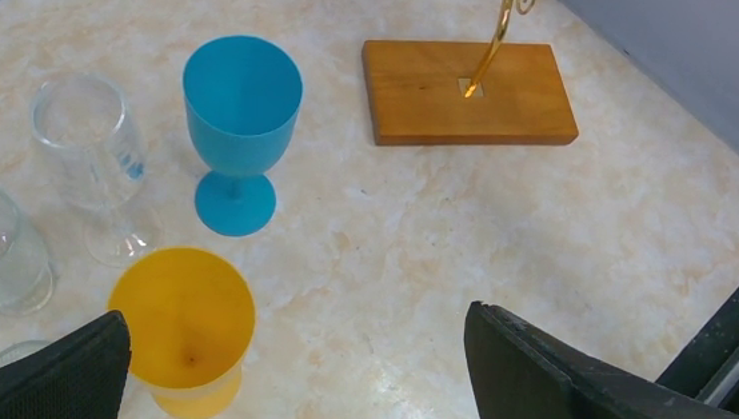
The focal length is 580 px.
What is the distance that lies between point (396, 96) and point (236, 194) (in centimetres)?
19.5

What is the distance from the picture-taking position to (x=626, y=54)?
728 mm

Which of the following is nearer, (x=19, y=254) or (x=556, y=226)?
(x=19, y=254)

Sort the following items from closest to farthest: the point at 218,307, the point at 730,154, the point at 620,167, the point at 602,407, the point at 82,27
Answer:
the point at 602,407 → the point at 218,307 → the point at 82,27 → the point at 620,167 → the point at 730,154

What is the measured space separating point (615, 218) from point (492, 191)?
5.10 inches

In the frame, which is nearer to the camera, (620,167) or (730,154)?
(620,167)

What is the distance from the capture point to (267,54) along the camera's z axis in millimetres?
413

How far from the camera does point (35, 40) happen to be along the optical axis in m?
0.56

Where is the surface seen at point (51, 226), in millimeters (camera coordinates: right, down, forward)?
(-279, 14, 478)

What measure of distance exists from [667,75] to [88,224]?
658mm

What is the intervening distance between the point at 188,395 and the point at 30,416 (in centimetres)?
23.6

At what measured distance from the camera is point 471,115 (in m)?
0.61

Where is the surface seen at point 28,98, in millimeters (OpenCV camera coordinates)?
(-329, -109, 529)

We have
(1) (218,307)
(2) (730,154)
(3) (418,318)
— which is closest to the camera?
(1) (218,307)

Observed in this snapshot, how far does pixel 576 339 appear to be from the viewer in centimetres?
54.2

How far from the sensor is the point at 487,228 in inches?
22.61

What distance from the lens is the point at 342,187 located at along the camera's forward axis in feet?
1.83

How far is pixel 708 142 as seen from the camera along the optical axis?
2.260 feet

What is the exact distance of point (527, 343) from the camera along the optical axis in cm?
11.6

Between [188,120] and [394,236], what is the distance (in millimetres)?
233

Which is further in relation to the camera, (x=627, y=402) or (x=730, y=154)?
(x=730, y=154)

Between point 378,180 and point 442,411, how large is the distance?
22.3 centimetres

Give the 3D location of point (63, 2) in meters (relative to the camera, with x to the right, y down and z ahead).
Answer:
(-0.324, -0.220, 0.589)
